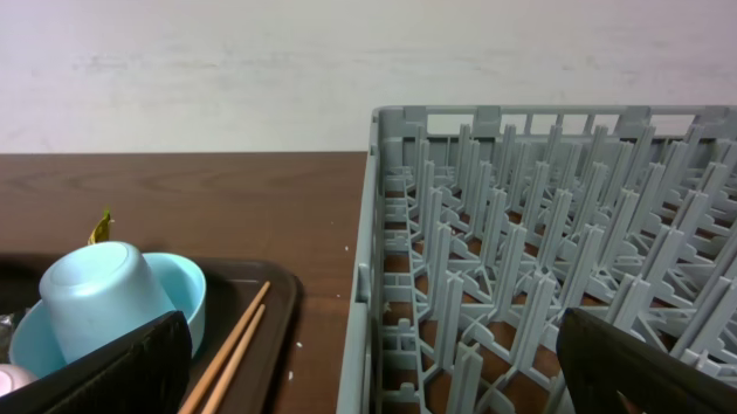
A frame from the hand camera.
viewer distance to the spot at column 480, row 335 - 11.0 inches
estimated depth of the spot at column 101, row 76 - 22.1 inches
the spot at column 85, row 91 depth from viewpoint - 22.6 inches
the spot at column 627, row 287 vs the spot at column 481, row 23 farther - the spot at column 481, row 23
